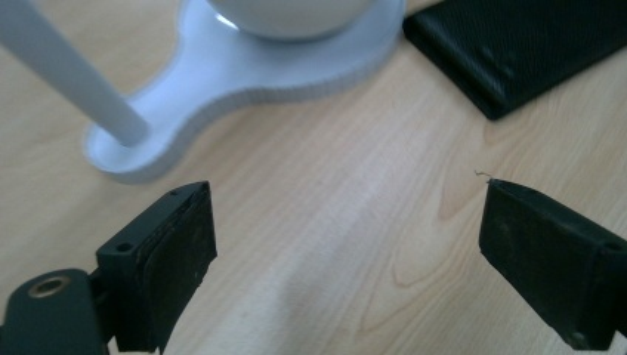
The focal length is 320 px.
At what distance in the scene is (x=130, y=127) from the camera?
0.184 m

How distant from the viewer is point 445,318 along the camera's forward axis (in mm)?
149

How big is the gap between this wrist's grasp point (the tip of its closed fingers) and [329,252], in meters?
0.062

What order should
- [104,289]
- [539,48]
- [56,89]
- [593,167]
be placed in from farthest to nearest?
1. [539,48]
2. [593,167]
3. [56,89]
4. [104,289]

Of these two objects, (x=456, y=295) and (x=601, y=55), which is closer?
(x=456, y=295)

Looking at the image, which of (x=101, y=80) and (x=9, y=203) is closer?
(x=101, y=80)

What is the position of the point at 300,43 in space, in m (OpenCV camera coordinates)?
(-0.009, -0.091, 0.217)

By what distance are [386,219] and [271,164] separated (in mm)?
74

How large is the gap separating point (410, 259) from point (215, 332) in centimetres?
10.3

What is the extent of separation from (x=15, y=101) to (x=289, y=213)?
225mm

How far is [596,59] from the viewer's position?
0.195 metres

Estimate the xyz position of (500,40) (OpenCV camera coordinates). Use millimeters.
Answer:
(116, -85, 198)

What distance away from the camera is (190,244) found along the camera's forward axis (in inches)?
3.24

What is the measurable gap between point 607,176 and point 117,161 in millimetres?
273

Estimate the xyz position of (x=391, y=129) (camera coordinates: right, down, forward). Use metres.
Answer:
(0.047, -0.029, 0.195)

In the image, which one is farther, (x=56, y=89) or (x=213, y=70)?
(x=213, y=70)

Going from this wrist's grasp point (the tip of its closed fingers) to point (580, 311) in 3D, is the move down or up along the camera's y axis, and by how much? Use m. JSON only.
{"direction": "down", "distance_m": 0.020}

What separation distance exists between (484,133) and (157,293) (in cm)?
18.7

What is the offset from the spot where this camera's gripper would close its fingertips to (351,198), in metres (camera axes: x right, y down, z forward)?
(0.011, 0.004, 0.065)

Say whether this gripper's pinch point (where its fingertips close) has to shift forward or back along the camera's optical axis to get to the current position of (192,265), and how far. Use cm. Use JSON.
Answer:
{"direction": "back", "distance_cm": 2.9}

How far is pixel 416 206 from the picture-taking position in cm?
17.3

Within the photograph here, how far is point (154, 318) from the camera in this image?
6.7 centimetres

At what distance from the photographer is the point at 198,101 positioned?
202mm

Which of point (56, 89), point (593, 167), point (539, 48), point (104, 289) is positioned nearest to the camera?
point (104, 289)

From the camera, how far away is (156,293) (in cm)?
6.8

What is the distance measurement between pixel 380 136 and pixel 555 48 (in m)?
0.120

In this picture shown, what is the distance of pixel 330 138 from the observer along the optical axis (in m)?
0.197
